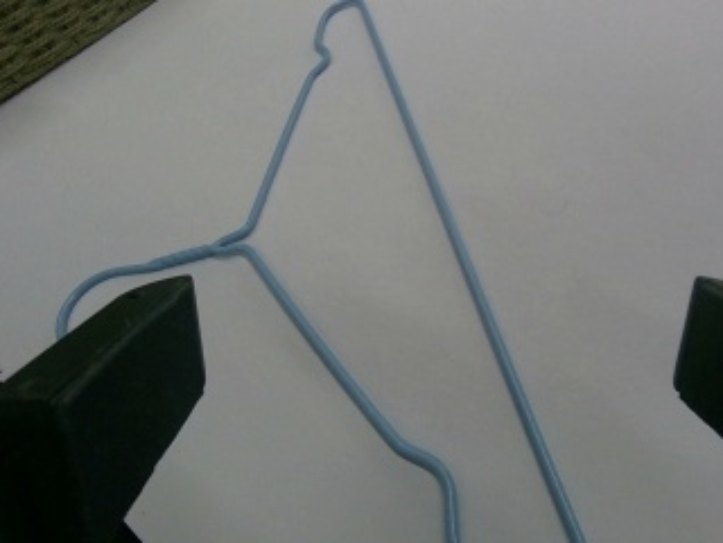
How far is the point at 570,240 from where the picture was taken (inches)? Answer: 8.6 inches
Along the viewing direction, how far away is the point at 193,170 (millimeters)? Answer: 298 millimeters
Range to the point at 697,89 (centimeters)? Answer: 25.2 centimeters
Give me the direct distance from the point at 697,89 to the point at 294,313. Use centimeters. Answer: 24.3 centimeters
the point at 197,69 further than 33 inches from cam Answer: nope
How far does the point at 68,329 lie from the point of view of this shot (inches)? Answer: 9.9 inches
